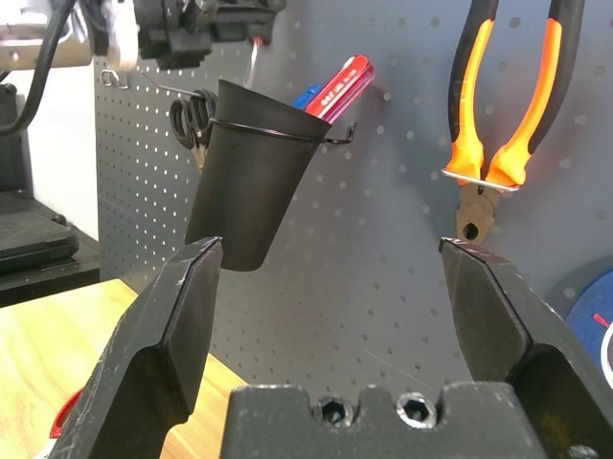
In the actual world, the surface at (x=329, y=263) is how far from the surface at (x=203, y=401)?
About 0.216 m apart.
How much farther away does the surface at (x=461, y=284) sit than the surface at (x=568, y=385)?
Estimated 0.040 m.
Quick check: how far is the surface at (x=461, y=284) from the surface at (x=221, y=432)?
The distance is about 0.345 m.
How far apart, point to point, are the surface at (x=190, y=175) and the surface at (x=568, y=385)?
Best guess: 0.435 m.
